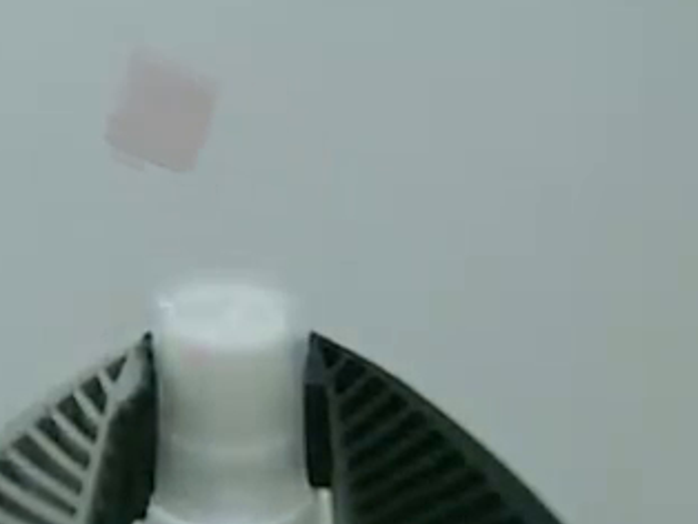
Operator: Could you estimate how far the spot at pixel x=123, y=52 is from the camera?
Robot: 511 mm
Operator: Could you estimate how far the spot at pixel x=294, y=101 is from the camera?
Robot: 532 mm
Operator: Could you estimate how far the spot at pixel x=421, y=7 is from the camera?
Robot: 534 mm
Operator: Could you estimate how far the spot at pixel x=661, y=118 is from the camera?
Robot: 581 mm
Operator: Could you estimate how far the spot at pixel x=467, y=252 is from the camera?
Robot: 574 mm
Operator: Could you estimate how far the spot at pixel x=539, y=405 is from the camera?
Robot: 609 mm
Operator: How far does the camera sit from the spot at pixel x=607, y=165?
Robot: 578 mm
